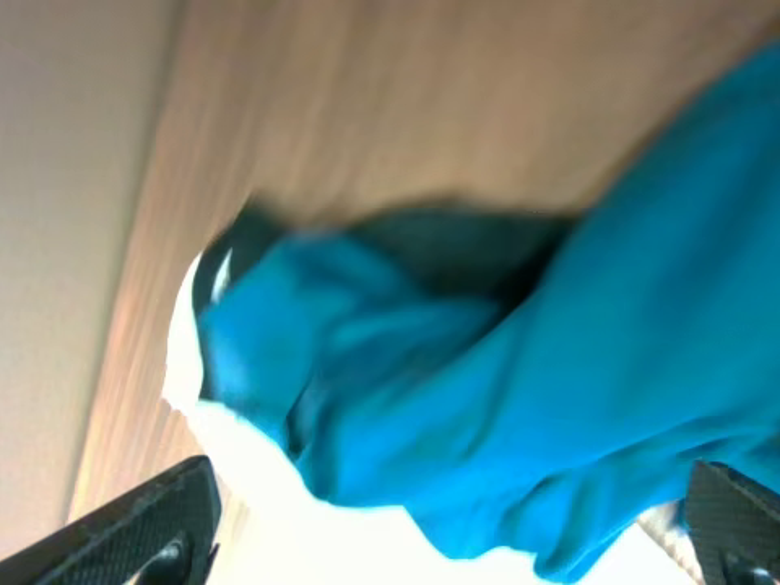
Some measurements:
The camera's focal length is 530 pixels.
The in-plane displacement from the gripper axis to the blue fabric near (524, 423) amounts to 4 centimeters to the right and 14 centimeters down.
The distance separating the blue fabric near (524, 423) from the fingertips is 24 centimeters.
